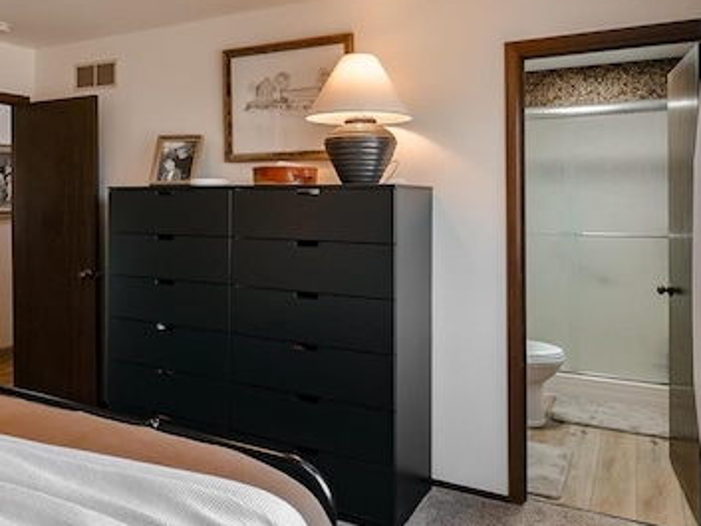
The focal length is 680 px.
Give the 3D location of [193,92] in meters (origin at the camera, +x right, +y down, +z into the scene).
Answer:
(-0.89, -0.97, 3.74)

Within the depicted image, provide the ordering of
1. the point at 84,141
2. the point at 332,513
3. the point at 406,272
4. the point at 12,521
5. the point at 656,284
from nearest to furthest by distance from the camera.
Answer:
the point at 12,521
the point at 332,513
the point at 406,272
the point at 84,141
the point at 656,284

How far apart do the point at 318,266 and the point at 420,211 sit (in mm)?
518

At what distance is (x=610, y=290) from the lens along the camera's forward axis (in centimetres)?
485

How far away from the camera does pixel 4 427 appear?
1754 mm

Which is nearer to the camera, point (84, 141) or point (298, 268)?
point (298, 268)

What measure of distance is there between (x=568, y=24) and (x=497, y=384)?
1.57m

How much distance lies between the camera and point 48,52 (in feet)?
13.6

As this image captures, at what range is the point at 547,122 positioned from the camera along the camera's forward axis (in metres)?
4.88

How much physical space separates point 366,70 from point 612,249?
258 centimetres

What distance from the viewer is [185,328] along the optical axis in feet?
10.7

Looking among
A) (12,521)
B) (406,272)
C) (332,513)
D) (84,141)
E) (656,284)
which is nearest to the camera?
(12,521)

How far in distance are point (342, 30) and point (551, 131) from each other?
2.08 meters

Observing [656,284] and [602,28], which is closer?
[602,28]

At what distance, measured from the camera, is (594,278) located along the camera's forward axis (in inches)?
193

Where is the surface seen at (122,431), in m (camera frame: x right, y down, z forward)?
(-0.60, 0.44, 1.75)

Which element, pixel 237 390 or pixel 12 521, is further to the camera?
pixel 237 390

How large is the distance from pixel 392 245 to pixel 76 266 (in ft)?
7.12

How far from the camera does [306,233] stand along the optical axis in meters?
2.95

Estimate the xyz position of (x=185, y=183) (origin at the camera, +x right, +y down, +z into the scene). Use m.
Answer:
(-0.83, -0.40, 3.34)

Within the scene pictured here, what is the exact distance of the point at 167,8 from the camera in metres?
3.43

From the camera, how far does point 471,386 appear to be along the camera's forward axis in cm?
325

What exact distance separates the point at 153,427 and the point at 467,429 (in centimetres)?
176
